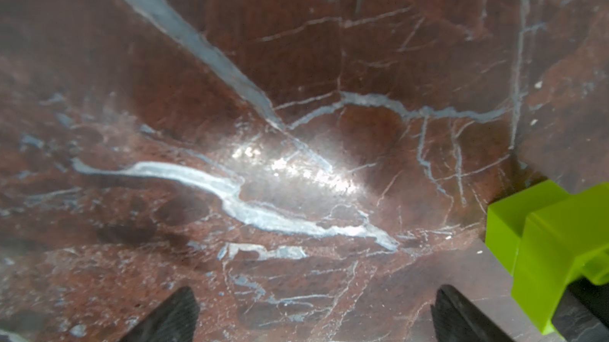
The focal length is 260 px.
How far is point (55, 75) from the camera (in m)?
0.062
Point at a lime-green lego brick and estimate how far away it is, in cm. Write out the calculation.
Location: (509, 211)
Endpoints: (492, 251), (543, 181)
Size in the image = sqrt((543 - 492)^2 + (251 - 181)^2) = 87 px
Real size ≈ 3.9 cm
Depth = focal length * real size / size in the image = 260 * 3.9 / 87 = 11.7 cm
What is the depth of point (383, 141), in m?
0.092
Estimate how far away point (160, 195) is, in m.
0.085
